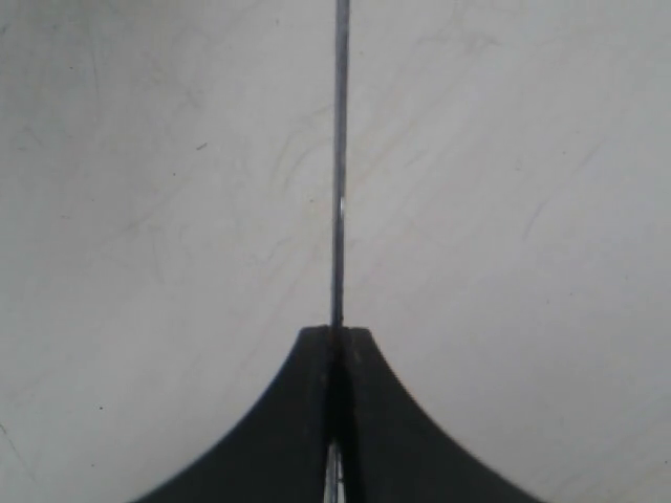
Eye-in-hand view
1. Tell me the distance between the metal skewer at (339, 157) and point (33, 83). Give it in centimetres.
Close to 11.9 centimetres.
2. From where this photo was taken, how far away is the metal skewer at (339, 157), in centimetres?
Roughly 17.8 centimetres from the viewpoint.
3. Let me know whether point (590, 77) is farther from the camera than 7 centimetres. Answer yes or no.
Yes.
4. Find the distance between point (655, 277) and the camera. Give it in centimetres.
I'd estimate 16.7 centimetres.
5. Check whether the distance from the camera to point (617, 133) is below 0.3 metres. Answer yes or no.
Yes.
